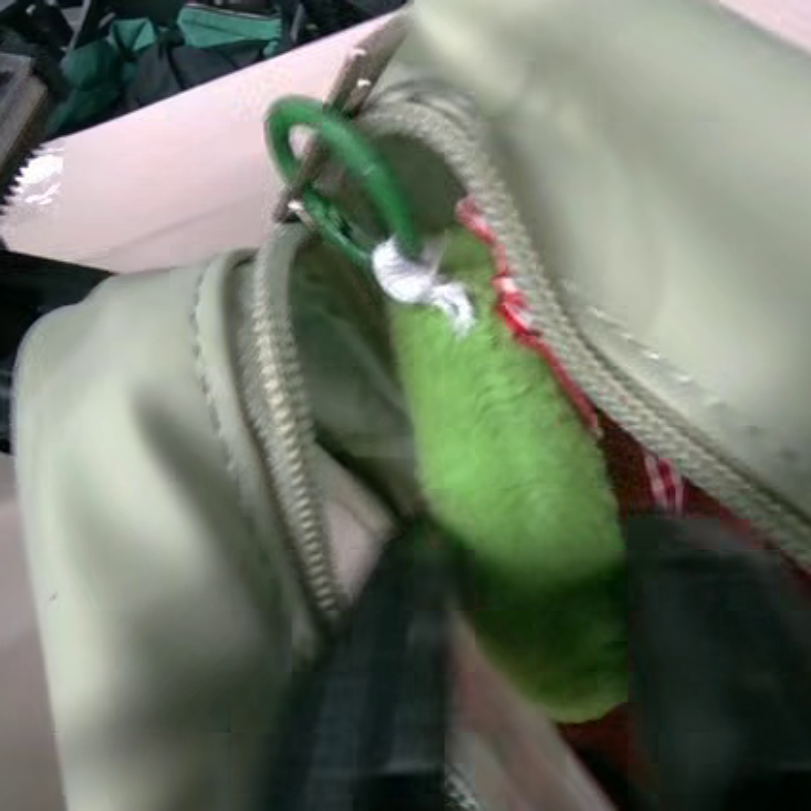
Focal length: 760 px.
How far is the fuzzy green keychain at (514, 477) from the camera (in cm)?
8.9
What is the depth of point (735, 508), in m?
0.078
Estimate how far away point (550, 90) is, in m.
0.094
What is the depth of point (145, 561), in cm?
8.1
